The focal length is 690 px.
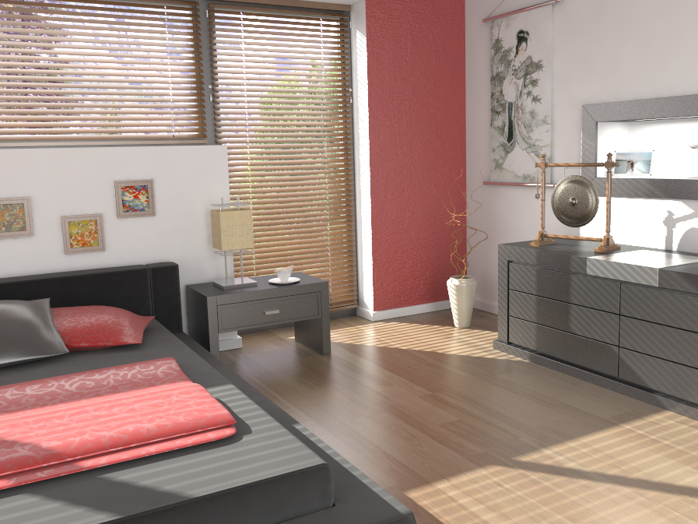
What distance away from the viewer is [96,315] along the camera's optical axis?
10.3 feet

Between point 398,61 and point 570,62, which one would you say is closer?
point 570,62

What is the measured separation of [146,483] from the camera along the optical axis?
1.79m

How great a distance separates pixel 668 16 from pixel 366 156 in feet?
6.43

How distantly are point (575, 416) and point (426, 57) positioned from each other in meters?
2.72

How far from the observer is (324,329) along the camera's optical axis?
392 cm

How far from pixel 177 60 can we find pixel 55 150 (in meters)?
0.97

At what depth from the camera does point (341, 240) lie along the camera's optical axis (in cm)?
471

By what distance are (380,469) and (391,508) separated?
0.65m

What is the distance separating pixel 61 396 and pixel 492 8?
11.7 feet

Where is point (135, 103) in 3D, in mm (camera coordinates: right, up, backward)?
(-1245, 925, -4036)

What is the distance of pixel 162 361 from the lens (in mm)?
2691

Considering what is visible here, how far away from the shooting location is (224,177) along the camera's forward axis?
13.1 ft

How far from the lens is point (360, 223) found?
4738 millimetres

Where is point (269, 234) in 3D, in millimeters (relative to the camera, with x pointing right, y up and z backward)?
(-511, 176, -4467)

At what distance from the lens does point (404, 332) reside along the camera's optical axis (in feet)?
14.4

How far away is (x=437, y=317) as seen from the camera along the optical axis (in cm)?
475

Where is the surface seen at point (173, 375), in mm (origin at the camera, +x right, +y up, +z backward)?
(-650, -420, -2577)

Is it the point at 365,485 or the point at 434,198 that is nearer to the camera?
the point at 365,485

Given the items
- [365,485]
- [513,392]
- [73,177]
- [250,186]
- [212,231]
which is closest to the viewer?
[365,485]

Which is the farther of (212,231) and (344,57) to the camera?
(344,57)

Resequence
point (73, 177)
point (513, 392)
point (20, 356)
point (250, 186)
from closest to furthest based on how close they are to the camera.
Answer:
1. point (20, 356)
2. point (513, 392)
3. point (73, 177)
4. point (250, 186)

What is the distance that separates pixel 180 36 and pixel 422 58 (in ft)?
5.24
